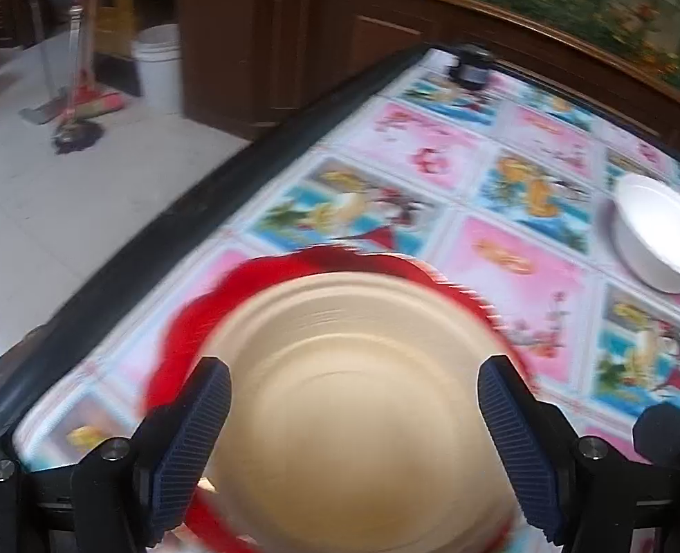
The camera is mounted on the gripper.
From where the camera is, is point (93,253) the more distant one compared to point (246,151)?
yes
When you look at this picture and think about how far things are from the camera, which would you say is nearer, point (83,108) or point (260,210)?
point (260,210)
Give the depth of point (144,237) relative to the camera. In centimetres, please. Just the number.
31.5
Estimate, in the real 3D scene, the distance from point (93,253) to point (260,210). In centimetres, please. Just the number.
115.0
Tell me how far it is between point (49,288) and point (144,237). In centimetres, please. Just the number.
110.3
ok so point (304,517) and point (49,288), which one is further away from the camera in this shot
point (49,288)
